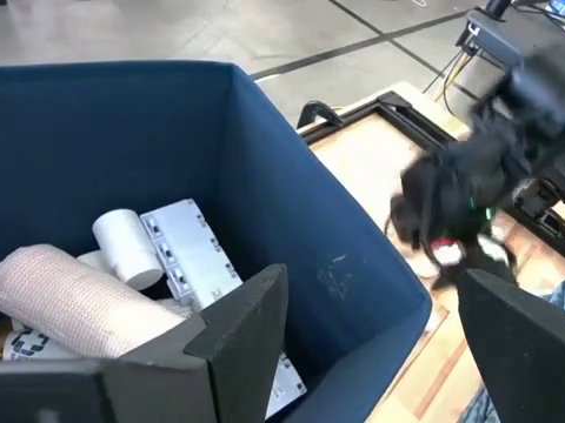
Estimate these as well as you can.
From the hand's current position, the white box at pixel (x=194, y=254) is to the left.
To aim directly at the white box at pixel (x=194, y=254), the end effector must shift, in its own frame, down.
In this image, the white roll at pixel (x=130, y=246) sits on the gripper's left.
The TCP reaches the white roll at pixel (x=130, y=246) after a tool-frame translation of 0.203 m left, 0.091 m down and 0.222 m forward.
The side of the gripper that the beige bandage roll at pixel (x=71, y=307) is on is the left.
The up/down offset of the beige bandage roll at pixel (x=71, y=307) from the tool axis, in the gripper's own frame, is 0.115 m down.
